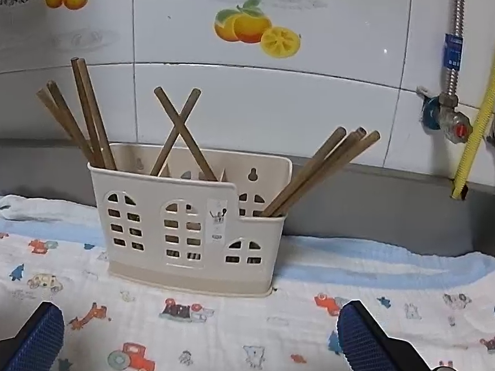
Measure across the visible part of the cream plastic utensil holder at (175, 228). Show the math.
True span ≈ 18.8 cm
Edge pixels: (98, 211), (282, 228)
Apparent span = √((282 - 98)² + (228 - 211)²) = 185 px
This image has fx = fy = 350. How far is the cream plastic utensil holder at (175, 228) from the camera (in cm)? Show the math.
Distance = focal length · true span / apparent span = 350 · 18.8 / 185 = 35.6 cm
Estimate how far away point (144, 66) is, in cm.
40.2
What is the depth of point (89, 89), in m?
0.278
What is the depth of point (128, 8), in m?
0.364
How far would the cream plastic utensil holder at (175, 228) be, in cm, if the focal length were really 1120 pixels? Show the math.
Distance = focal length · true span / apparent span = 1120 · 18.8 / 185 = 113.8 cm
